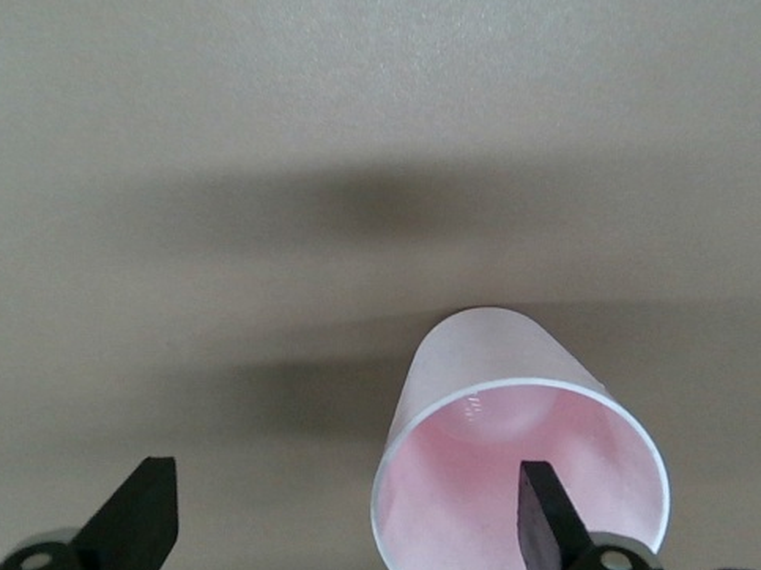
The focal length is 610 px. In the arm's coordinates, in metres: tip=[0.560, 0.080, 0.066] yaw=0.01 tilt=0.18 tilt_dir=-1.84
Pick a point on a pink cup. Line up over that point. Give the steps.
Pink cup: pixel (520, 413)
Spot straight below the gripper: (371, 349)
Gap right in the picture ≈ 0.058 m
Gap up in the picture ≈ -0.025 m
Picture right, in the arm's axes = (cos(yaw), sin(yaw)) = (cos(0.01), sin(0.01)) = (1.000, 0.010)
Picture up, in the arm's axes = (-sin(yaw), cos(yaw)) = (-0.010, 1.000)
Move = gap right · picture right + gap up · picture up = 0.058 · (1.000, 0.010) + (-0.025) · (-0.010, 1.000) = (0.058, -0.024) m
Goal = tip + move = (0.560, 0.080) + (0.058, -0.024) = (0.618, 0.056) m
Length of the move = √(0.058² + (-0.024)²) = 0.063 m
Lined up before moving (within 0.02 m)? 0.063 ≥ 0.02, so no
